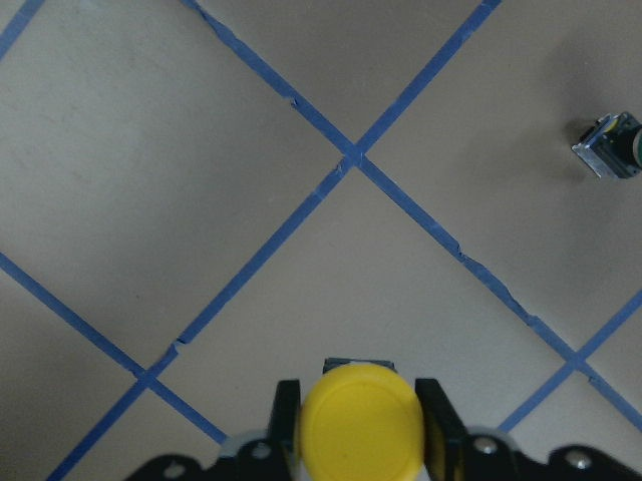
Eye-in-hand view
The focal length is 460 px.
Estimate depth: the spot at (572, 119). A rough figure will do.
33 centimeters
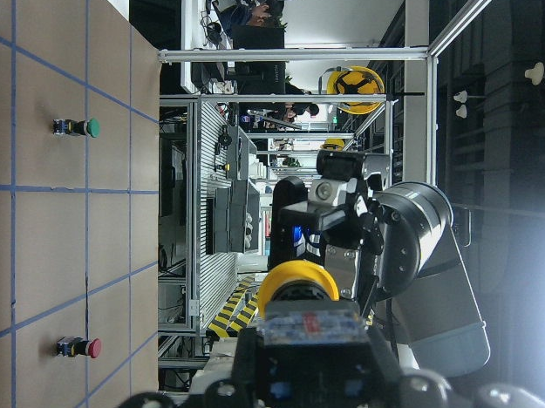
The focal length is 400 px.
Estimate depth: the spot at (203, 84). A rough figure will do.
185 centimeters
